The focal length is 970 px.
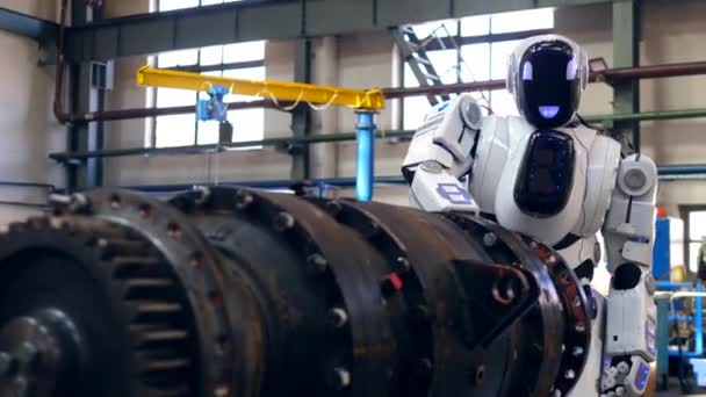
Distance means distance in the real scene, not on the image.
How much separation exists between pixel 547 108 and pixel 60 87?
1270 centimetres

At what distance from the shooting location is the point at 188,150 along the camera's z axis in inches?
529

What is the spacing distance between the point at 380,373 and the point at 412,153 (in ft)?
7.51

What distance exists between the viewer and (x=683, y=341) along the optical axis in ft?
31.5

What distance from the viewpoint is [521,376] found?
1.60m

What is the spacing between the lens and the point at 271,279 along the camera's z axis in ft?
3.78

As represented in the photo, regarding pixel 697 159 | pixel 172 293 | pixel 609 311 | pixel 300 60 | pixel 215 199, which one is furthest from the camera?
pixel 300 60

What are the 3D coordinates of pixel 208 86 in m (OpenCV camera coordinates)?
(-1.50, -1.16, 10.09)

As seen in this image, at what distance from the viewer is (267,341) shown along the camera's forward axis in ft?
3.56

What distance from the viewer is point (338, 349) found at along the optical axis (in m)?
1.15

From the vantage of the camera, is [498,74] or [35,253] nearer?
[35,253]

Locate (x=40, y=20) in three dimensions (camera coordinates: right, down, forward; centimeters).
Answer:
(-470, -268, 1462)

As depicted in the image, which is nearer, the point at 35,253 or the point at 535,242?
the point at 35,253

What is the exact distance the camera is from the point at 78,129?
14914 millimetres

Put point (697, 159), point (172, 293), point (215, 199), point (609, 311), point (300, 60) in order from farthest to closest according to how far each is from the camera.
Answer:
point (300, 60) → point (697, 159) → point (609, 311) → point (215, 199) → point (172, 293)

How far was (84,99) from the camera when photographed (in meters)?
14.8

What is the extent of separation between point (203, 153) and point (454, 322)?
12.5 meters

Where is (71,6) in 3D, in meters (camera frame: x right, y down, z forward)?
(-4.34, -2.96, 15.00)

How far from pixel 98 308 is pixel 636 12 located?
34.2ft

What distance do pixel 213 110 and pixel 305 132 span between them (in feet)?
10.3

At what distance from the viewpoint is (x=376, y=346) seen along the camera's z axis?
1.18 meters

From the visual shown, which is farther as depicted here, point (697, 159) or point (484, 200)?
point (697, 159)

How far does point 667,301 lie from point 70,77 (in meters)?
10.00
